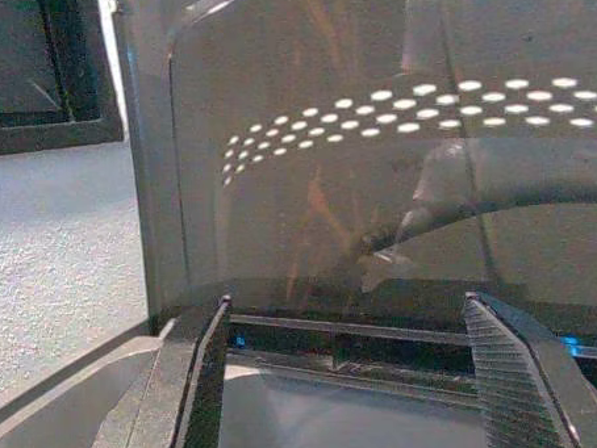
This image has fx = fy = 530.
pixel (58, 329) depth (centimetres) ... 51.7
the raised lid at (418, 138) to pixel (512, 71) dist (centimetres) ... 5.3
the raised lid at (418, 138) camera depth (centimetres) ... 27.5
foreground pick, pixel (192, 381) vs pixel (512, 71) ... pixel (192, 381)
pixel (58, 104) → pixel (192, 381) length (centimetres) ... 52.9
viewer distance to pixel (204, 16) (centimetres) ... 33.0
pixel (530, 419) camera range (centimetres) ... 8.1
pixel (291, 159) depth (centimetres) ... 31.6
